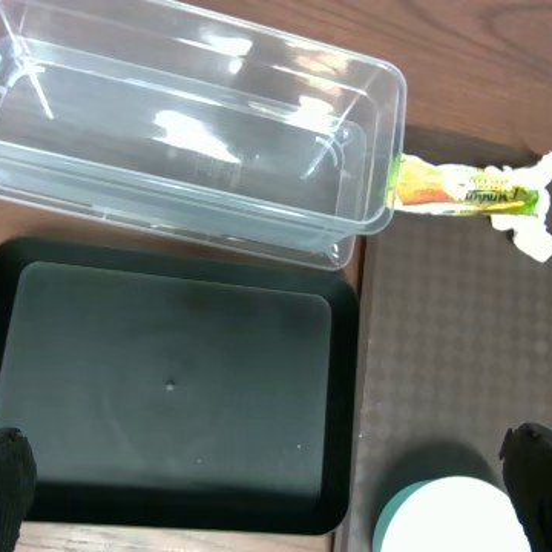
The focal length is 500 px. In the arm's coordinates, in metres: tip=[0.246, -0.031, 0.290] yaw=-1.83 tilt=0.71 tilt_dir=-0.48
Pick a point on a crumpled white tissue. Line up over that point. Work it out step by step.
Crumpled white tissue: pixel (532, 230)
Going straight down, the gripper lands at: (187, 408)
Offset right in the picture ≈ 0.298 m
Offset up in the picture ≈ 0.157 m
Picture right, in the arm's axes = (cos(yaw), sin(yaw)) = (cos(-1.83), sin(-1.83)) = (-0.256, -0.967)
Picture up, in the arm's axes = (-sin(yaw), cos(yaw)) = (0.967, -0.256)
Move = offset right × picture right + offset up × picture up = 0.298 × (-0.256, -0.967) + 0.157 × (0.967, -0.256) = (0.076, -0.328) m
Goal = tip + move = (0.246, -0.031) + (0.076, -0.328) = (0.322, -0.359) m
Distance to move = √(0.076² + (-0.328)²) = 0.337 m
Lined up before the move (within 0.02 m)? 0.337 ≥ 0.02, so no
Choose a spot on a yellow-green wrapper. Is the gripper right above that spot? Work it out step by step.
Yellow-green wrapper: pixel (462, 183)
Going straight down, the gripper lands at: (187, 408)
Offset right in the picture ≈ 0.231 m
Offset up in the picture ≈ 0.196 m
Picture right, in the arm's axes = (cos(yaw), sin(yaw)) = (cos(-1.83), sin(-1.83)) = (-0.256, -0.967)
Picture up, in the arm's axes = (-sin(yaw), cos(yaw)) = (0.967, -0.256)
Move = offset right × picture right + offset up × picture up = 0.231 × (-0.256, -0.967) + 0.196 × (0.967, -0.256) = (0.130, -0.274) m
Goal = tip + move = (0.246, -0.031) + (0.130, -0.274) = (0.376, -0.305) m
Distance to move = √(0.130² + (-0.274)²) = 0.303 m
Lined up (within 0.02 m)? 0.303 ≥ 0.02, so no
